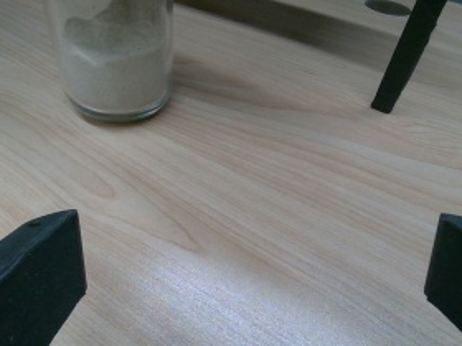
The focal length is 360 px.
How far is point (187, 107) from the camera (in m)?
0.186
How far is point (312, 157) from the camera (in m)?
0.169
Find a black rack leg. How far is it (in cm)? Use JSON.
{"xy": [405, 56], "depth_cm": 18.2}
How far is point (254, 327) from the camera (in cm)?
10.9
